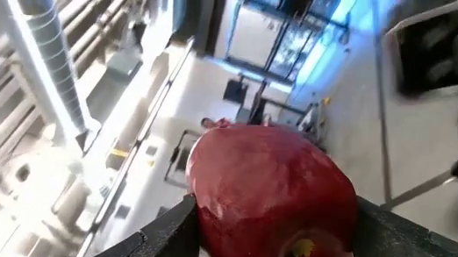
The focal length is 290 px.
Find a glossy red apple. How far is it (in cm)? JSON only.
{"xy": [273, 223], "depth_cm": 8.3}
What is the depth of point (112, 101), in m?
3.494
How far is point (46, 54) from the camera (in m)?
2.201
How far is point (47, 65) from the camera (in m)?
2.265
